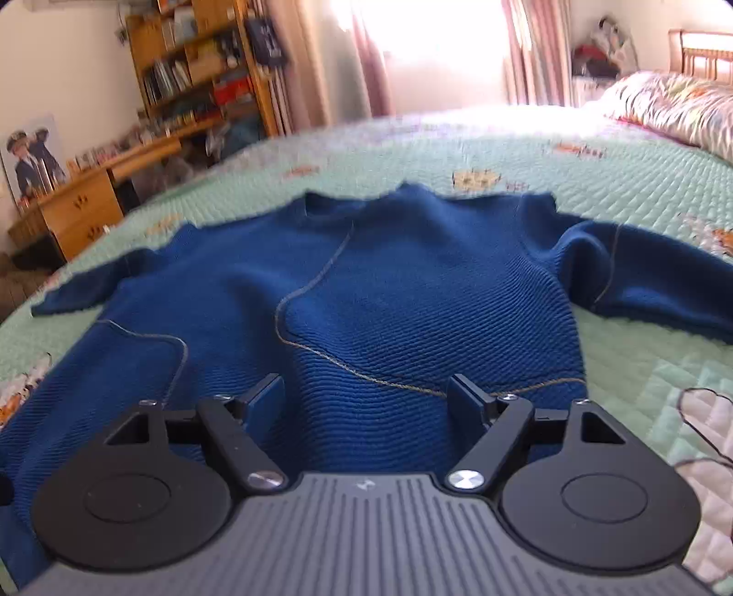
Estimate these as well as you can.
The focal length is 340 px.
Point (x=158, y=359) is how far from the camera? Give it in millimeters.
Estimated at 214 mm.
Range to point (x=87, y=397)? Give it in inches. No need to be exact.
That's 7 in.
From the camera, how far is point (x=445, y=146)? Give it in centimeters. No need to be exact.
64 cm or so.
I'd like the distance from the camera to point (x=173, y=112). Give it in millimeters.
Around 1879 mm.
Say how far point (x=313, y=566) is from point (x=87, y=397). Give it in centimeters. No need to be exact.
I get 26 cm.
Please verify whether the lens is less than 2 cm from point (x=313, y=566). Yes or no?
No.
